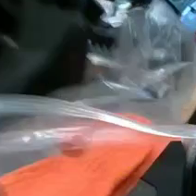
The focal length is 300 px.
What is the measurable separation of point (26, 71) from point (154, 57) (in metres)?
0.07

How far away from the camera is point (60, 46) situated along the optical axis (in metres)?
0.13

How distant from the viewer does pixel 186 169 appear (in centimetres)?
8.4

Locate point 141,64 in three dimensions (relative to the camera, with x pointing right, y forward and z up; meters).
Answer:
(0.024, 0.163, 0.018)

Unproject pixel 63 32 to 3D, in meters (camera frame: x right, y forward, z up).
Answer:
(-0.014, 0.135, 0.028)

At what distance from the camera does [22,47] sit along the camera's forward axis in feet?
0.43

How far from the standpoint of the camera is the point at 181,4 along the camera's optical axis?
3342mm

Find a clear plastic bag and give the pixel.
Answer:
[87,135]

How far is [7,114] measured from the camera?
0.11m

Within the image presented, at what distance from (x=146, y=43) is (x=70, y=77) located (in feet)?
0.15

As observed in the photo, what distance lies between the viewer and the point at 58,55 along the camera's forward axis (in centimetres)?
13.5

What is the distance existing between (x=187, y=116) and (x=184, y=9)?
286.5 cm

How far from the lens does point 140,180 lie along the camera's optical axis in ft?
0.24

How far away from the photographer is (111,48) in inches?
6.42

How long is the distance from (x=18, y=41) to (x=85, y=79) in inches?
1.38
